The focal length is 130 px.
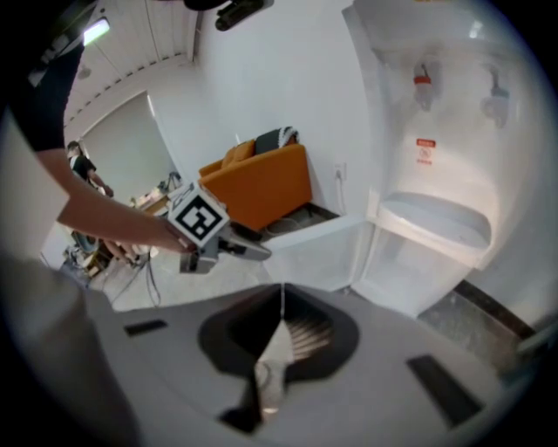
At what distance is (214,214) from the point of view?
0.178m

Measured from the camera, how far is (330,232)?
0.972ft

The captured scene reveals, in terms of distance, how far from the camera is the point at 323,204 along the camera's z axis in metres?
0.873

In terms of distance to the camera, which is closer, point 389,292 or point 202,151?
point 389,292

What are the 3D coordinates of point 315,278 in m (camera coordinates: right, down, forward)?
(0.103, 0.182, 0.380)

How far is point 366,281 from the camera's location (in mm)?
461

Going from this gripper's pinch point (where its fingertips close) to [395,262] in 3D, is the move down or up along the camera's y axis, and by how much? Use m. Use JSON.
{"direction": "down", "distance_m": 0.080}

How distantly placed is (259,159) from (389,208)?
0.591 m

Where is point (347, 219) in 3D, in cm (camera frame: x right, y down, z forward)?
(16.7, -0.1, 31.4)

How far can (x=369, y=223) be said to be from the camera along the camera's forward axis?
306 mm

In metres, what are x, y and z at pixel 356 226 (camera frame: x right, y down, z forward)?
(0.187, 0.016, 0.304)

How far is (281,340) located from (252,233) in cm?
47.9

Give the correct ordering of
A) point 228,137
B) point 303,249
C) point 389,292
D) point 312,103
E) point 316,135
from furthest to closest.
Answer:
point 228,137
point 316,135
point 312,103
point 389,292
point 303,249

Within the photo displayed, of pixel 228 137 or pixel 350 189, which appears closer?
pixel 350 189

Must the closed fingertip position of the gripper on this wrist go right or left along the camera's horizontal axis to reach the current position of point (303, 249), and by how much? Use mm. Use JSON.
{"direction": "right", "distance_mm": 59}

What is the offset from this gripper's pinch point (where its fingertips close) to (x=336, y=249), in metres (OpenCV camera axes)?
(0.152, 0.025, 0.225)

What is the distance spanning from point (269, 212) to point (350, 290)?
1.967 feet

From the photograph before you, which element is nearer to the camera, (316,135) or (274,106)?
(316,135)

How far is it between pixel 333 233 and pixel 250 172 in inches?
20.01

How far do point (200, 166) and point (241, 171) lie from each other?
2237mm

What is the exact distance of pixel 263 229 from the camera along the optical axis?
1040 mm

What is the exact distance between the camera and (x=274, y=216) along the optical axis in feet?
2.722

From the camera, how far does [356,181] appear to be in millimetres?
568

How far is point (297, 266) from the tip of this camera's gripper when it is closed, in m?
0.238

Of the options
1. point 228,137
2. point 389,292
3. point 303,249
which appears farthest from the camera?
point 228,137

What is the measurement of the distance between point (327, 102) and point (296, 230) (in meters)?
0.782

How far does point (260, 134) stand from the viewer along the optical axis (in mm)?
1076
